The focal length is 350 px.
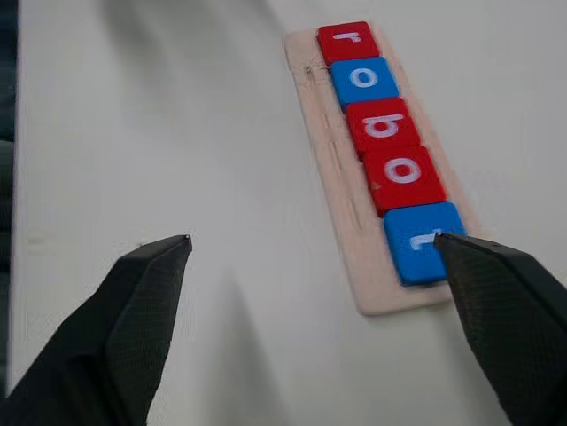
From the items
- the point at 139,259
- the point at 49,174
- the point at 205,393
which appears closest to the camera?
the point at 139,259

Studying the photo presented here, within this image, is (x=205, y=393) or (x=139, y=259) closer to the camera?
(x=139, y=259)

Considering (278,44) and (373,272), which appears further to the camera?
(278,44)

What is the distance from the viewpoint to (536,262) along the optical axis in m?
0.07

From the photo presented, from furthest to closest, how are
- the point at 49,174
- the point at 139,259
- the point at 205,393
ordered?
the point at 49,174 > the point at 205,393 > the point at 139,259

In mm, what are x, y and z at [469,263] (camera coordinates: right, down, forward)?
(48, 12, 87)

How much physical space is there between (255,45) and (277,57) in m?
0.02

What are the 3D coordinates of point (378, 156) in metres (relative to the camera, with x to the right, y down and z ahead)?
(0.049, -0.027, 0.170)

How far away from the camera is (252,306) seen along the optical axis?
151mm

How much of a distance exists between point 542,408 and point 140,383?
76 mm

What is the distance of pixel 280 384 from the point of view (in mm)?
138

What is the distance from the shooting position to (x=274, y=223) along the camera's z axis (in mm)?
168

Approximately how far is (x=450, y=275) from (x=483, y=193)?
3.69 inches

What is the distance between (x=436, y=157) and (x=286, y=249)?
91 millimetres

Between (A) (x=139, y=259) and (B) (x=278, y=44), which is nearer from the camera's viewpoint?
(A) (x=139, y=259)

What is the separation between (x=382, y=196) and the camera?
0.16m

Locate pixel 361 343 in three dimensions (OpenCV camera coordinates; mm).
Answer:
(34, 53, 144)

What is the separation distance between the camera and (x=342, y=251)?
0.16 meters

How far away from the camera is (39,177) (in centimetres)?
18.3

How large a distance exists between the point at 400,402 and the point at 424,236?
6.8 centimetres

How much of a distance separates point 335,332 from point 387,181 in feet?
0.24

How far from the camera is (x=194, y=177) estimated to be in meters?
0.18

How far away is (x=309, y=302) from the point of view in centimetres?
15.2
